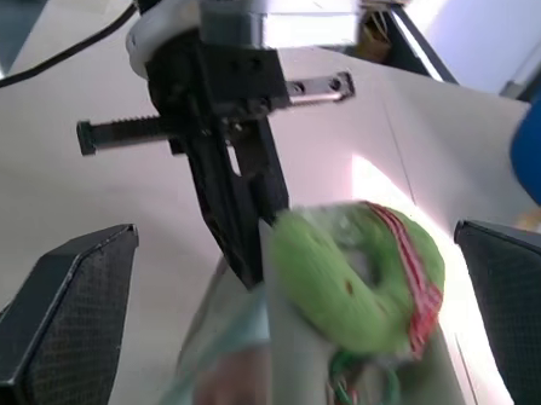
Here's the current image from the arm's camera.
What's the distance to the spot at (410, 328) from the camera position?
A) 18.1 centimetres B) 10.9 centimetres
B) 10.9 centimetres
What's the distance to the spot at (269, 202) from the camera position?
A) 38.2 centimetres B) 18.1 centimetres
B) 18.1 centimetres
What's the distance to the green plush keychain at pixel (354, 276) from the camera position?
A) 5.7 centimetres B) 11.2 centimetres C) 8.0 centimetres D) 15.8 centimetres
B) 11.2 centimetres
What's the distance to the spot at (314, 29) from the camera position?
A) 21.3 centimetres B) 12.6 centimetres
B) 12.6 centimetres
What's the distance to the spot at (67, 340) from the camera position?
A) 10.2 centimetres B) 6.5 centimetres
B) 6.5 centimetres
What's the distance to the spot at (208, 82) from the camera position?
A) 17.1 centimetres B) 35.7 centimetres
A) 17.1 centimetres
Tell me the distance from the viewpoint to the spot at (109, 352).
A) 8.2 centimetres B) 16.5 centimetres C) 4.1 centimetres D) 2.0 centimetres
A) 8.2 centimetres
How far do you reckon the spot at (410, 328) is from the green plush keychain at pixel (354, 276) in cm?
1.7 centimetres
